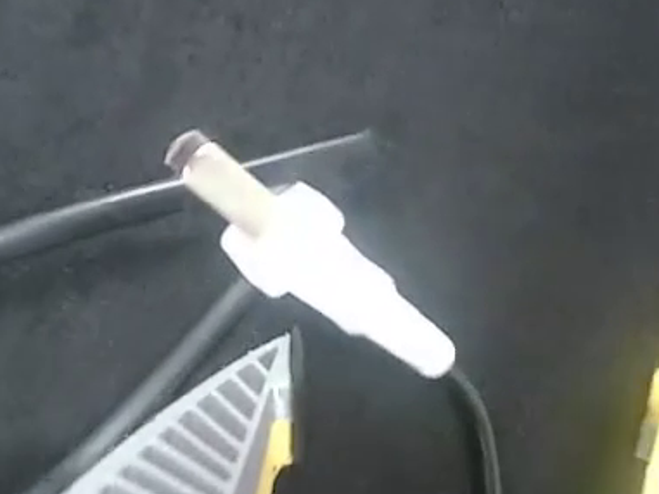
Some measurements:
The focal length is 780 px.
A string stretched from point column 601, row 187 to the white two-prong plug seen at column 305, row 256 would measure 5.1 cm.
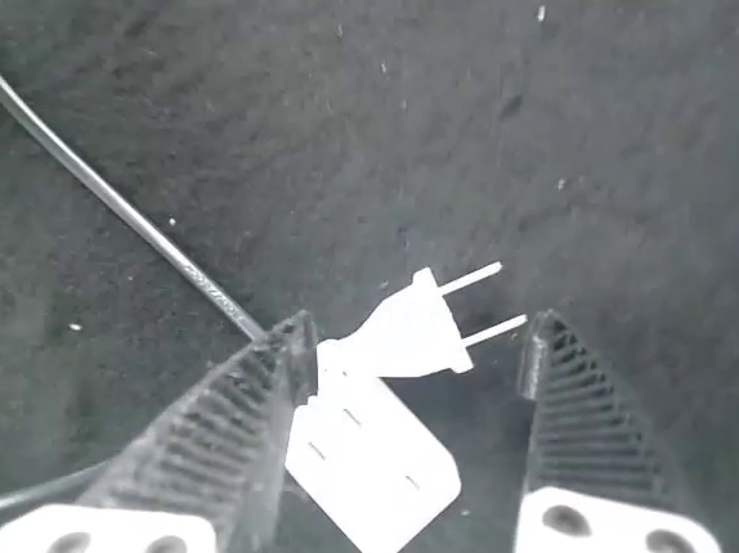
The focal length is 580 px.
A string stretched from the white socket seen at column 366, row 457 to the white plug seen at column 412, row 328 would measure 3.5 cm.
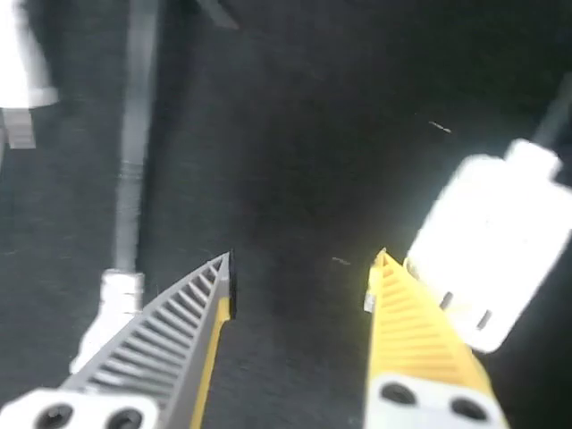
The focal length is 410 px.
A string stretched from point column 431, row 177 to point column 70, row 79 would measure 12.3 cm.
